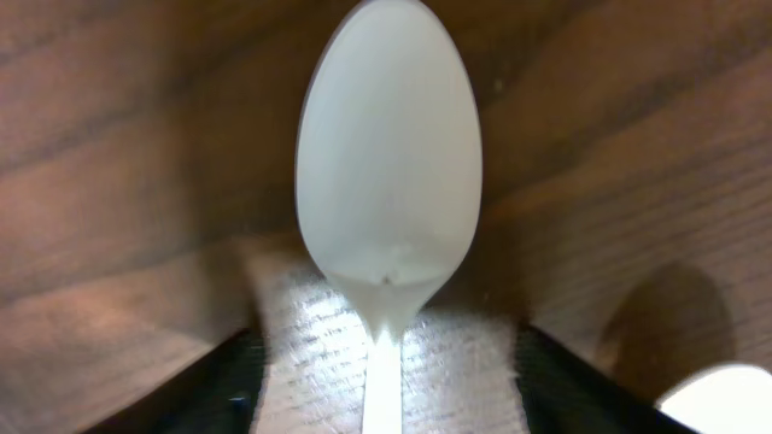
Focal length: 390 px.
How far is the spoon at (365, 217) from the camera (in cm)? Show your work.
Real size ≈ 3.6 cm
Edges: (298, 217), (477, 217)
Size in pixels = 477 - 298 = 179 px
Distance from the camera = focal length × real size / size in pixels = 390 × 3.6 / 179 = 7.8 cm
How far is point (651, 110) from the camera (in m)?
0.076
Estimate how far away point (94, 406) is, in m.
0.102
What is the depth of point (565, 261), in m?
0.087
